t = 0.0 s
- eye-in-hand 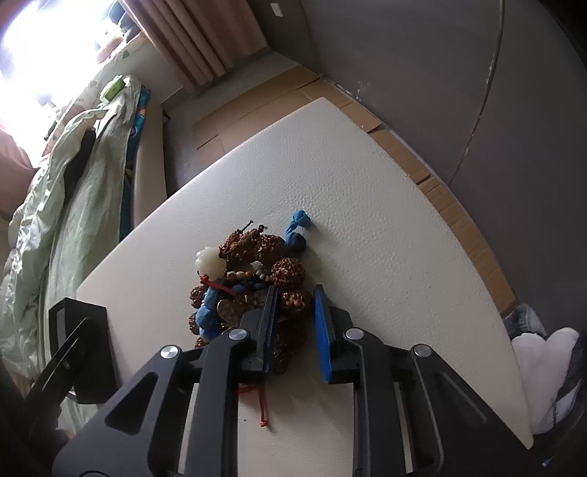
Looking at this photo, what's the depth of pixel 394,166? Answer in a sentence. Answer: In this image, the depth of pixel 394,166 is roughly 14.4 centimeters.
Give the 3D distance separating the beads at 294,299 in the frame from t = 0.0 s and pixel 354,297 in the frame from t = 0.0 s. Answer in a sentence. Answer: Pixel 354,297 in the frame from t = 0.0 s lies at a distance from the beads at 294,299 in the frame from t = 0.0 s of about 3.7 centimeters.
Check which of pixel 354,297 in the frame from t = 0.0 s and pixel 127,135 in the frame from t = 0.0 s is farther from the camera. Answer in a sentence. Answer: Out of pixel 354,297 in the frame from t = 0.0 s and pixel 127,135 in the frame from t = 0.0 s, the one further from the camera is pixel 127,135 in the frame from t = 0.0 s.
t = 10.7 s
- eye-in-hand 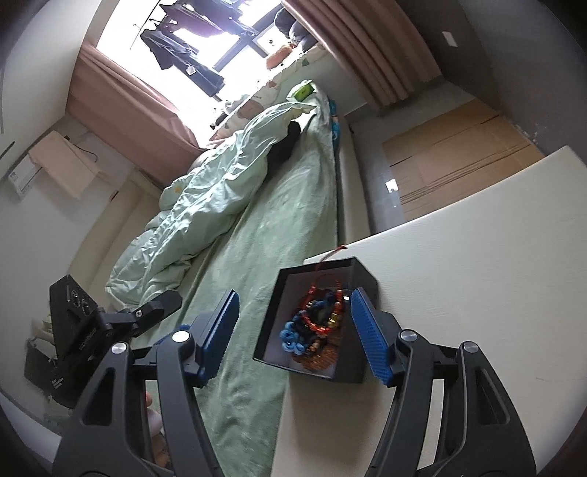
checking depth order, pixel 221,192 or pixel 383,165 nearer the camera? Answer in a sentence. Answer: Of pixel 383,165 and pixel 221,192, the one nearer the lens is pixel 221,192.
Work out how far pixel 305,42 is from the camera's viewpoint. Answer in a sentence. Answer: In this image, the depth of pixel 305,42 is roughly 111.7 centimeters.
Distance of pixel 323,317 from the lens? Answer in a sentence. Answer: As far as I can tell, pixel 323,317 is 21.6 centimeters from the camera.
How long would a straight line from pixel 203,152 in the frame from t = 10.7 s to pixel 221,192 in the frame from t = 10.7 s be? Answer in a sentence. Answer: The actual distance between pixel 203,152 in the frame from t = 10.7 s and pixel 221,192 in the frame from t = 10.7 s is close to 123.0 centimeters.
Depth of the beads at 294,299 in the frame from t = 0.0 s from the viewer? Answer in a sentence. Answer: The camera sees the beads at 294,299 in the frame from t = 0.0 s at a depth of 11.4 centimeters.
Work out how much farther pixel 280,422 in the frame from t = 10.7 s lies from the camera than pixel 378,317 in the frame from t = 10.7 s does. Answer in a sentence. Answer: The depth gap between pixel 378,317 in the frame from t = 10.7 s and the farther pixel 280,422 in the frame from t = 10.7 s is 11.1 centimeters.
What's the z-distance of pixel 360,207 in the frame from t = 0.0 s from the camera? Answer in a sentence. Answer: The distance between the lens and pixel 360,207 in the frame from t = 0.0 s is 14.3 centimeters.
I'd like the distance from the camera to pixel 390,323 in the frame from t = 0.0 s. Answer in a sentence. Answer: The distance between the lens and pixel 390,323 in the frame from t = 0.0 s is 11.3 centimeters.
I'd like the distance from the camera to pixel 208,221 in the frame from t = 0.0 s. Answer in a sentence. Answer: The camera's distance to pixel 208,221 in the frame from t = 0.0 s comes out to 17.9 centimeters.
